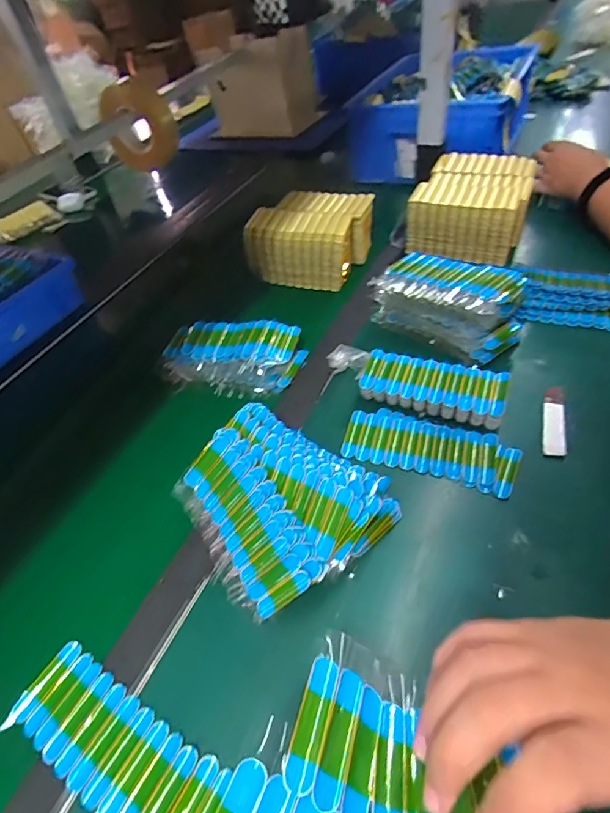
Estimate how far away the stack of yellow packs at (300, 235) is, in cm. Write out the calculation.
Opposite edges: (243, 241), (371, 241)
Physical size ≈ 21.2 cm
Size in pixels = 371 - 243 = 128 px
Focal length ≈ 440 px
Distance from the camera = focal length × physical size / size in pixels = 440 × 21.2 / 128 = 72.9 cm
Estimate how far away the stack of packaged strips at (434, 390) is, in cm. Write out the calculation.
Opposite edges: (360, 376), (505, 403)
Physical size ≈ 16.8 cm
Size in pixels = √((505 - 360)² + (403 - 376)²) = 147 px
Distance from the camera = focal length × physical size / size in pixels = 440 × 16.8 / 147 = 50.3 cm
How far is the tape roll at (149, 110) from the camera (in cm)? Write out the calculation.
Opposite edges: (119, 81), (159, 169)
Physical size ≈ 19.7 cm
Size in pixels = √((159 - 119)² + (169 - 81)²) = 97 px
Distance from the camera = focal length × physical size / size in pixels = 440 × 19.7 / 97 = 89.4 cm
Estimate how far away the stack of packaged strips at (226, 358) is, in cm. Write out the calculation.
Opposite edges: (162, 360), (307, 357)
Physical size ≈ 19.1 cm
Size in pixels = √((307 - 162)² + (360 - 357)²) = 145 px
Distance from the camera = focal length × physical size / size in pixels = 440 × 19.1 / 145 = 58.0 cm
